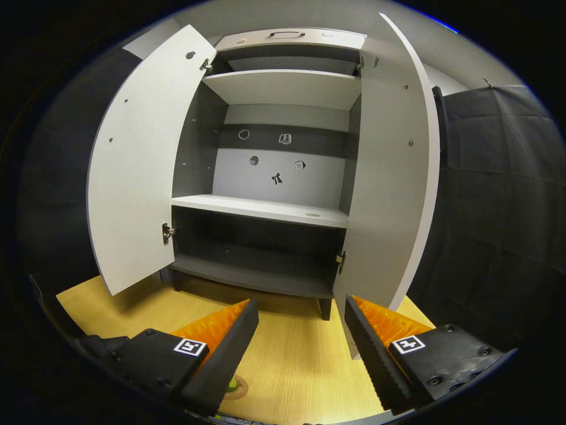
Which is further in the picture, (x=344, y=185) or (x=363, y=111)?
(x=344, y=185)

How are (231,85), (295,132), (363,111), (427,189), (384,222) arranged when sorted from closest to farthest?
(427,189) → (384,222) → (363,111) → (231,85) → (295,132)

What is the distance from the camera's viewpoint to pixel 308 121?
1.931 ft

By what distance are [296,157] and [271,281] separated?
0.46 meters

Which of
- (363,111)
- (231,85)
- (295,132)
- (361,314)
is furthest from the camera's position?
(295,132)

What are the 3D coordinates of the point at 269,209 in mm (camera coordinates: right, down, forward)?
(-34, -7, 457)

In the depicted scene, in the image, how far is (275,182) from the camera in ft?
2.10

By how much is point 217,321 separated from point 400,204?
22.3 cm

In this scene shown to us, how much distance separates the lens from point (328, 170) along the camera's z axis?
0.61 m

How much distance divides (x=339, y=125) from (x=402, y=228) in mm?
548

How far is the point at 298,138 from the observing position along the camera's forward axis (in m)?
0.60

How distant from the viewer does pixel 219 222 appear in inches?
28.33

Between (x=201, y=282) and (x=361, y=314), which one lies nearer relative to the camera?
(x=361, y=314)

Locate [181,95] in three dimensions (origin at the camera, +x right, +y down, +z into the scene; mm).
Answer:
(-276, -348, 345)

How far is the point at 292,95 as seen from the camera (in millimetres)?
521

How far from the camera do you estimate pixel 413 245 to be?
5.84 inches

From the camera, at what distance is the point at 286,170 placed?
0.63 metres

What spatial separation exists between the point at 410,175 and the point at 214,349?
0.788ft

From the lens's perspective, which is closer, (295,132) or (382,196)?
(382,196)

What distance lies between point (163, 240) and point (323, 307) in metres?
0.52

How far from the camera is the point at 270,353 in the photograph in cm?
34.5

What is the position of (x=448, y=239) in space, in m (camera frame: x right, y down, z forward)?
(0.853, 0.153, 0.678)

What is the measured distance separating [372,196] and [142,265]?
0.53 meters
